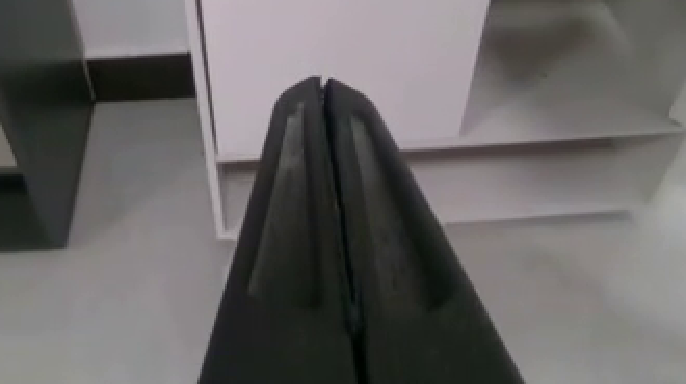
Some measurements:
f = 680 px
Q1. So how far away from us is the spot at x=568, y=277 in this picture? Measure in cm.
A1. It's 72.2 centimetres away.

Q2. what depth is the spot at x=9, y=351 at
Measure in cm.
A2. Around 63.1 centimetres.

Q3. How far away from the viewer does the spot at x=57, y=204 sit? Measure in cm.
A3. Estimated at 69.0 centimetres.

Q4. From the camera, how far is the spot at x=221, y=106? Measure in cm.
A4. Maybe 58.0 centimetres.

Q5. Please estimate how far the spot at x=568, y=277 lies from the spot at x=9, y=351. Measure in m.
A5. I'd say 0.555 metres.

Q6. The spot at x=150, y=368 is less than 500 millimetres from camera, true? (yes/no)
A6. No

